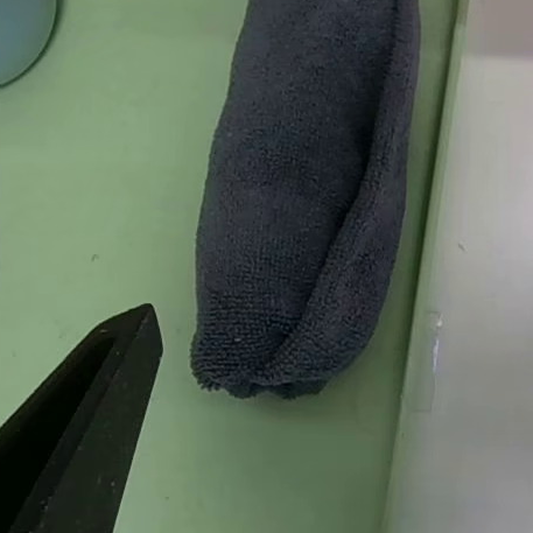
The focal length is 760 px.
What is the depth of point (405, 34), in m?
0.206
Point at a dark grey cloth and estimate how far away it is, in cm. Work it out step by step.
Location: (304, 197)
Edges: (211, 150), (405, 183)
Apparent size = sqrt((405 - 211)^2 + (183 - 150)^2) = 197 px
True size: about 5.3 cm
Distance from the camera = focal length * true size / apparent size = 760 * 5.3 / 197 = 20.4 cm
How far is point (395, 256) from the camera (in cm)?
21.7
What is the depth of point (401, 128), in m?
0.206
